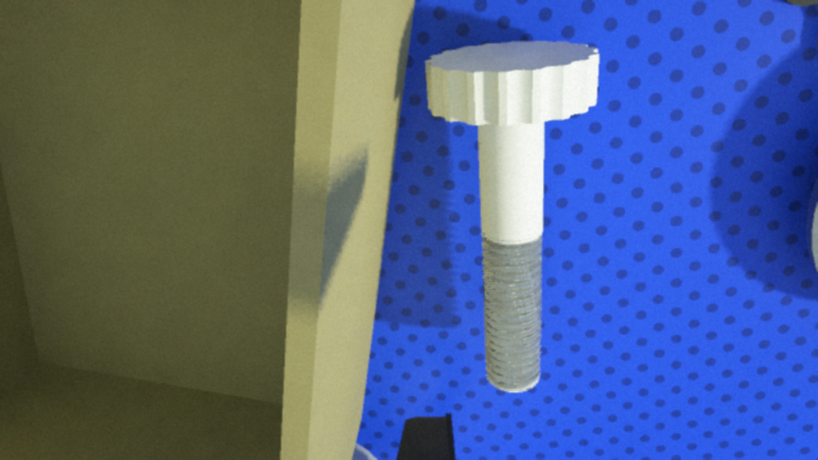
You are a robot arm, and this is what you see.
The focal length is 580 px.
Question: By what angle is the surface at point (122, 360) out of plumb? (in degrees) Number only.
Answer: 90

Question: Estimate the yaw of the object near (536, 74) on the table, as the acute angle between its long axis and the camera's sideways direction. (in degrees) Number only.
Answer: 85

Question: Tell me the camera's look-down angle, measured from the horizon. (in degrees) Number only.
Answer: 63

